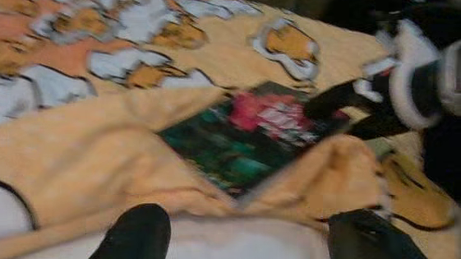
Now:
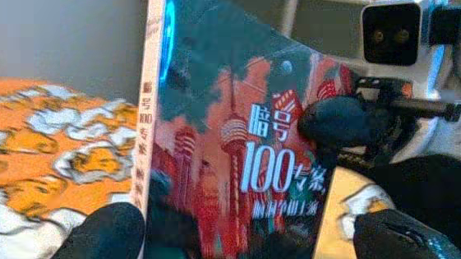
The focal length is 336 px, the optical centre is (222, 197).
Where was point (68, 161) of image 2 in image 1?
[48, 22]
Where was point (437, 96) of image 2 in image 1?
out of view
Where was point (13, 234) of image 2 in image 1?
out of view
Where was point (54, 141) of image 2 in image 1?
[34, 3]
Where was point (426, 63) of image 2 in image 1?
out of view
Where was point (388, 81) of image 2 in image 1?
out of view
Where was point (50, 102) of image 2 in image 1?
out of view
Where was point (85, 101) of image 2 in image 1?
out of view
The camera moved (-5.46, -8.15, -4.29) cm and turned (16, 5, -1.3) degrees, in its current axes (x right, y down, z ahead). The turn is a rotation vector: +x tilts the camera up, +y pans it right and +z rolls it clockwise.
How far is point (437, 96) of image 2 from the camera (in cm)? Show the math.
In image 1: out of view, so can't triangulate
Depth by eye ≈ 23.1 cm
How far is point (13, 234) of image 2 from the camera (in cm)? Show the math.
In image 1: out of view, so can't triangulate
Depth by eye ≈ 48.8 cm
